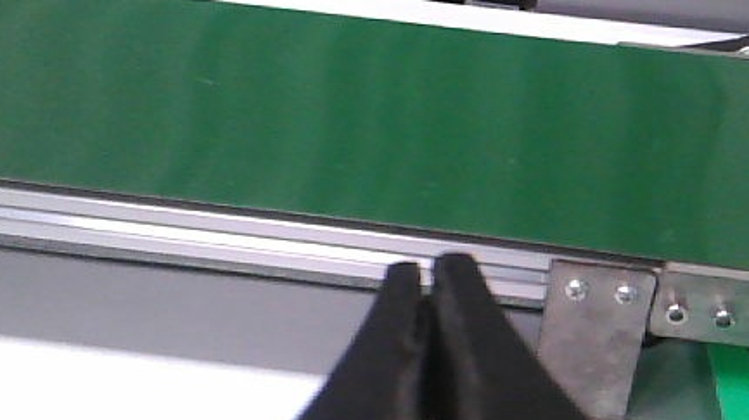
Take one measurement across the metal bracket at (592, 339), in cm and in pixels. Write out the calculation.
True size ≈ 3.3 cm
Edges: (541, 330), (640, 348)
Apparent size = √((640 − 541)² + (348 − 330)²) = 101 px
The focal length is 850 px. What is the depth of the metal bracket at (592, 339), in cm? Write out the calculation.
Distance from the camera = focal length × true size ÷ apparent size = 850 × 3.3 ÷ 101 = 27.8 cm
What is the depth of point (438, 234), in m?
0.277
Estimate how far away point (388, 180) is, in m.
0.297
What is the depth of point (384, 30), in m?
0.393
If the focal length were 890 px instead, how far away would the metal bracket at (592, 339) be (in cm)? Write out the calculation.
Distance from the camera = focal length × true size ÷ apparent size = 890 × 3.3 ÷ 101 = 29.1 cm
